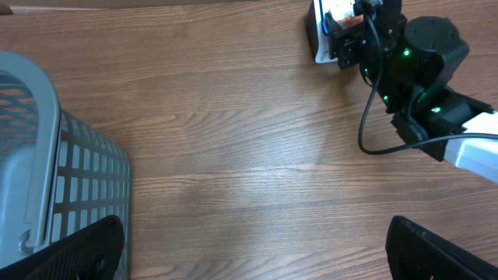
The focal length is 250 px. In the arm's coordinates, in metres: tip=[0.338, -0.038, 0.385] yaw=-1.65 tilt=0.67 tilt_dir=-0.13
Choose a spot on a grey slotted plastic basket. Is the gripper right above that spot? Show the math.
Grey slotted plastic basket: pixel (66, 168)
Spot straight below the gripper: (239, 202)
Error right in the image ≈ -0.181 m
Error up in the image ≈ 0.038 m
Image right, in the arm's axes = (cos(yaw), sin(yaw)) = (cos(-1.65), sin(-1.65)) = (-0.079, -0.997)
Image up, in the arm's axes = (-sin(yaw), cos(yaw)) = (0.997, -0.079)
Move = error right · image right + error up · image up = -0.181 · (-0.079, -0.997) + 0.038 · (0.997, -0.079) = (0.052, 0.177) m
New position = tip + move = (0.338, -0.038) + (0.052, 0.177) = (0.390, 0.139) m
Length of the move = √(0.052² + 0.177²) = 0.184 m
Lined up (within 0.02 m)? 0.184 ≥ 0.02, so no
